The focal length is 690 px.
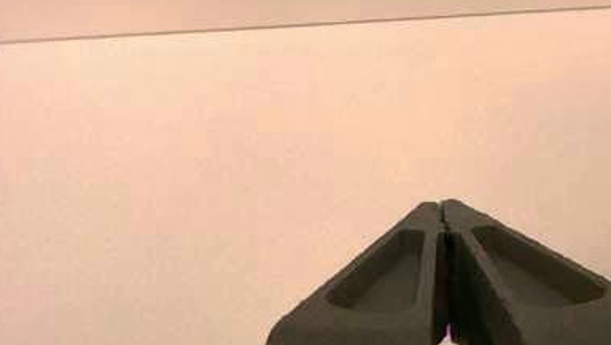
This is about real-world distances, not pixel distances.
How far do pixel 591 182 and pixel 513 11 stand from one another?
0.220 meters

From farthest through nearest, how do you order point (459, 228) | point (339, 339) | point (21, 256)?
point (21, 256) > point (459, 228) > point (339, 339)

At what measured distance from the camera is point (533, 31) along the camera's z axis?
65.6 cm

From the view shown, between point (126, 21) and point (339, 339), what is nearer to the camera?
point (339, 339)

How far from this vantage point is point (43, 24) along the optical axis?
67.0 cm

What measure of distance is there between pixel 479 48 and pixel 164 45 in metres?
0.301

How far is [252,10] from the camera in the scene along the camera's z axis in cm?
66.4

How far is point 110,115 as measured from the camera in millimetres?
619

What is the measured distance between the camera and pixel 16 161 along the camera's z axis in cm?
59.4

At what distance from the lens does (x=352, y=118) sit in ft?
1.968

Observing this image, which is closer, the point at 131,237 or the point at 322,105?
the point at 131,237

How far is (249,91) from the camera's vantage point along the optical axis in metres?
0.627

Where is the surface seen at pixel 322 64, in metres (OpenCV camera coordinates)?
(0.017, -0.102, 0.643)

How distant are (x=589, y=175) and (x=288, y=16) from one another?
0.320m

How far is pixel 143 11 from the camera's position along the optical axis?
66.3cm

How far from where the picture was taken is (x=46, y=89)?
643 millimetres

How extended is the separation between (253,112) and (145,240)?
14.7cm

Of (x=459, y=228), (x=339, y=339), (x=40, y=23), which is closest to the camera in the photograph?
(x=339, y=339)

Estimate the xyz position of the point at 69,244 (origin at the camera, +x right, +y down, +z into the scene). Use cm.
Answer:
(-17.2, 5.1, 54.2)

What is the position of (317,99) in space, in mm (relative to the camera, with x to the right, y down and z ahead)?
(12, -66, 616)

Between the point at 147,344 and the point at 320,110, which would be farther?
the point at 320,110

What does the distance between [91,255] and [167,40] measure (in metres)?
0.235

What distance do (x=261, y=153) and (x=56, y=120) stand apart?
0.182 metres
